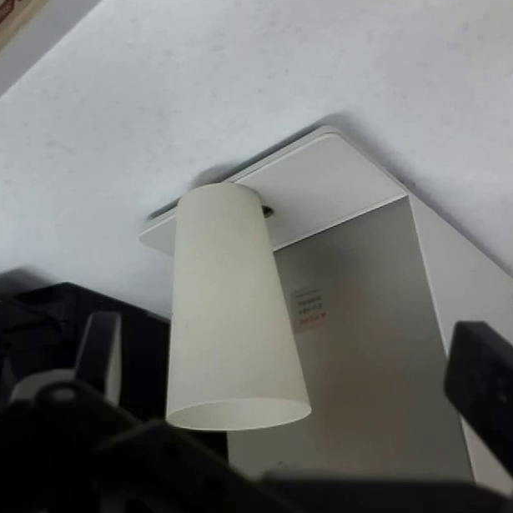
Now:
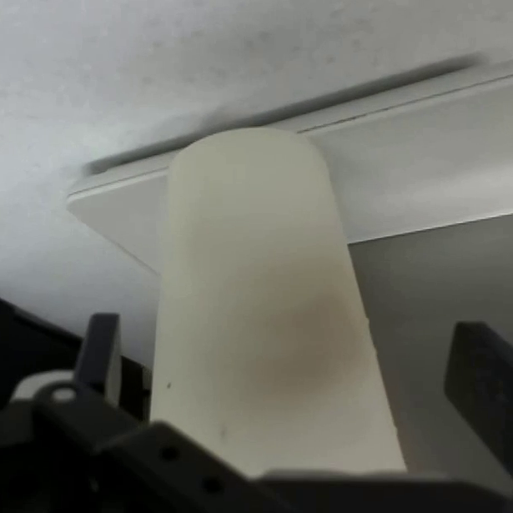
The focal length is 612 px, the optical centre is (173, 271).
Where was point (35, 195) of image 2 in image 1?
[130, 237]
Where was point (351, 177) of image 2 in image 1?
[279, 197]
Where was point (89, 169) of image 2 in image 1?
[149, 217]
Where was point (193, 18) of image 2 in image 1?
[164, 142]
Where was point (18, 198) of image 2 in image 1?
[121, 240]
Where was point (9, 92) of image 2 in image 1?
[97, 189]
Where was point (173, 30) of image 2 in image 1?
[158, 148]
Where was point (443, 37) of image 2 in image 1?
[291, 121]
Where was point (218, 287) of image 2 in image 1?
[188, 265]
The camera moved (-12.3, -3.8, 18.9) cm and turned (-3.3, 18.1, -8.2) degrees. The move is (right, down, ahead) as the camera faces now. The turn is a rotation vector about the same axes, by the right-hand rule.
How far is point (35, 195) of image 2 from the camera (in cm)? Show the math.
Same point in image 1: (130, 237)
Lens distortion: small
Corrected for the turn = (130, 237) rotated by (3.3, -18.1, 8.2) degrees = (-67, 176)
Shift in x = -67 − 35 = -102 px
Pixels from centre = -67 − 173 = -240 px
Depth = (focal length × move right − pixels from centre × move ahead) ÷ shift = (612 × (-12.3) − (-240) × 18.9) ÷ (-102) = (-7527.6 − (-4536)) ÷ (-102) = -2991.6 ÷ (-102) = 29.3 cm
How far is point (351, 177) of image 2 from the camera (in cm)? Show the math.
Same point in image 1: (279, 197)
Lens distortion: small
Corrected for the turn = (279, 197) rotated by (3.3, -18.1, 8.2) degrees = (97, 163)
Shift in x = 97 − 351 = -254 px
Pixels from centre = 97 − 173 = -76 px
Depth = (focal length × move right − pixels from centre × move ahead) ÷ shift = (612 × (-12.3) − (-76) × 18.9) ÷ (-254) = (-7527.6 − (-1436.4)) ÷ (-254) = -6091.2 ÷ (-254) = 24.0 cm
